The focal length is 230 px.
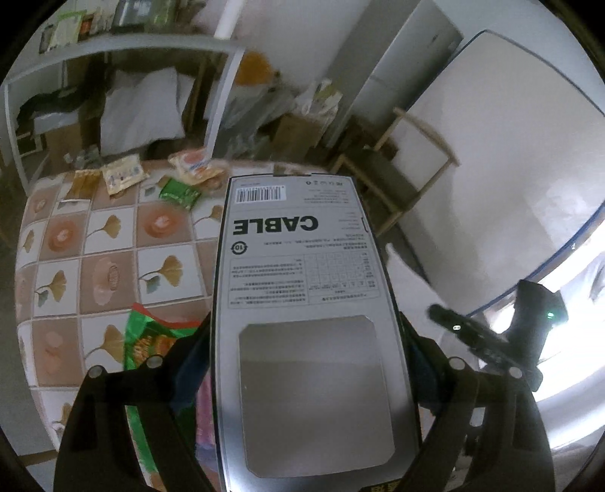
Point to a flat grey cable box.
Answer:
[302,302]

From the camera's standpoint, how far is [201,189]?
0.403 metres

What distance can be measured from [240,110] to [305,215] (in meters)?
1.473

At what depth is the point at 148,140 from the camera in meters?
1.013

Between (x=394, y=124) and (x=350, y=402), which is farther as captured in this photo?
(x=394, y=124)

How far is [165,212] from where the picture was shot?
13.54 inches

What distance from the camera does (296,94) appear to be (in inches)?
52.60

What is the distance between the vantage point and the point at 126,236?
0.287m

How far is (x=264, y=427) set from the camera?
0.060m

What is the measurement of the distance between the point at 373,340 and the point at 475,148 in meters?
1.569

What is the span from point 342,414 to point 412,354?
0.039m

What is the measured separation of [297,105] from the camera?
125.5cm

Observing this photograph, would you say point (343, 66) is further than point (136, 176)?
Yes

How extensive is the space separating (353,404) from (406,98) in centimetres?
207.6

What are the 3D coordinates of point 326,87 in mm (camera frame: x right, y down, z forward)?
(196, -1358, 1533)

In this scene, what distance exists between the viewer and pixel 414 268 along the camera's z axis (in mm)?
1371

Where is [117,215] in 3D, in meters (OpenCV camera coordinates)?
(-0.311, -0.065, 0.296)

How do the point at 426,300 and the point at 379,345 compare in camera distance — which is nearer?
the point at 379,345

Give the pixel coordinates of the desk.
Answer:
(76, 265)
